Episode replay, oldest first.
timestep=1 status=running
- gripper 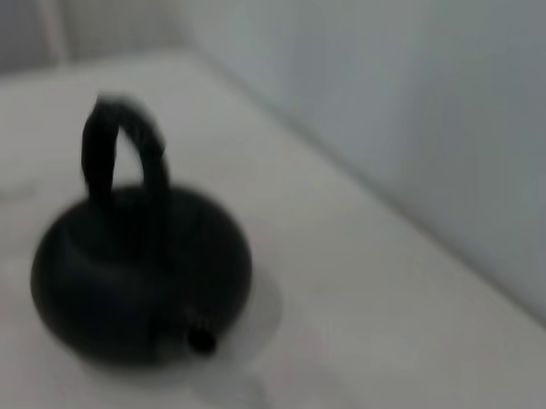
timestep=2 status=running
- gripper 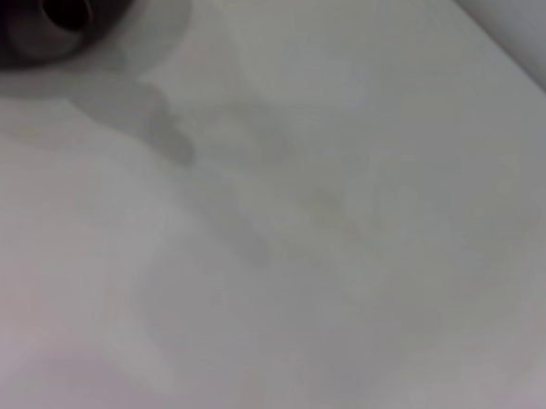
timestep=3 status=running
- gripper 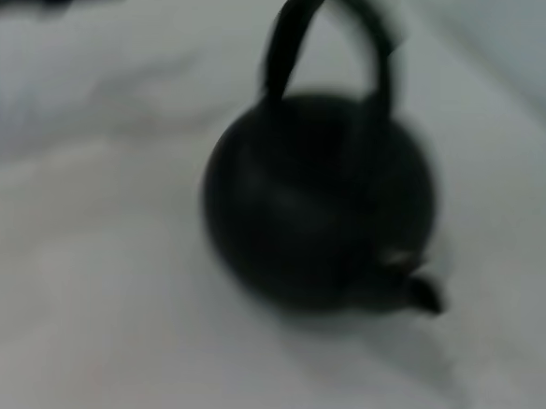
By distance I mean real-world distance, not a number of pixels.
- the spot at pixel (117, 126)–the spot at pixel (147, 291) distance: 149 mm
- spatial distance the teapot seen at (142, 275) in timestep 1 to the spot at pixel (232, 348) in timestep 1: 91 mm
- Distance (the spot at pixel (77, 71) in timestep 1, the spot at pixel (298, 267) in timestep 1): 474 mm
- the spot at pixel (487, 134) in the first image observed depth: 399 mm
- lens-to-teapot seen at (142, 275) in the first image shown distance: 314 mm
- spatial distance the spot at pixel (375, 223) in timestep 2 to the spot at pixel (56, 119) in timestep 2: 153 mm
